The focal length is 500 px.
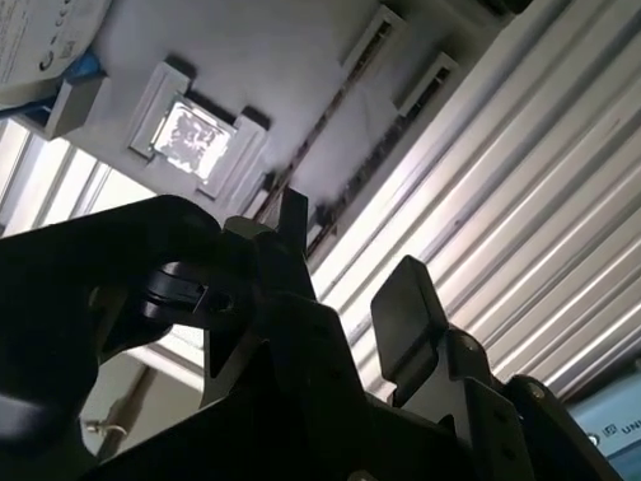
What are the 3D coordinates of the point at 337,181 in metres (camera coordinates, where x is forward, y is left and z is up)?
(0.295, -0.010, 0.034)

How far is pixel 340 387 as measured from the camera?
0.255 feet

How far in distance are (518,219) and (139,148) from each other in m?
0.229

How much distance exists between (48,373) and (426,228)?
271mm

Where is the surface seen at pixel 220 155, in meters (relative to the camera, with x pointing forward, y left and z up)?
(0.282, 0.055, 0.047)

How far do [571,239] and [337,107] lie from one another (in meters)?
0.171

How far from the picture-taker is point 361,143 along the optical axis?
0.286m

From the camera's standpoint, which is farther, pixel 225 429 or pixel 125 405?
pixel 125 405

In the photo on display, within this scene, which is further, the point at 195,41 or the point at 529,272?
the point at 529,272

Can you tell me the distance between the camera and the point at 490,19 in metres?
0.259

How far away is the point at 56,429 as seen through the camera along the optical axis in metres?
0.065

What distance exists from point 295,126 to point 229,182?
0.161ft

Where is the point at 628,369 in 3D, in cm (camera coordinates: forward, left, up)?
(35.6, -22.5, -9.4)

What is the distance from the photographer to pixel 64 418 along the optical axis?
6.5 centimetres

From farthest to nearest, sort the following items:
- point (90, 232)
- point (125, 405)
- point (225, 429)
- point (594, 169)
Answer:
point (125, 405) > point (594, 169) > point (90, 232) > point (225, 429)

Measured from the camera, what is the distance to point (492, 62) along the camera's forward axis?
27.2cm

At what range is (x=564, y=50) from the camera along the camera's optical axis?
268mm

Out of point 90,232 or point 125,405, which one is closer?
point 90,232

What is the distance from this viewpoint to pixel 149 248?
0.096 m

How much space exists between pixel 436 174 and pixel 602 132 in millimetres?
96

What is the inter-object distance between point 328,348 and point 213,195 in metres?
0.222

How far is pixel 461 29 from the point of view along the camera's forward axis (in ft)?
0.855

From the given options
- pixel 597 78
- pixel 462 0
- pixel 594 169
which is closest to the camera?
pixel 462 0
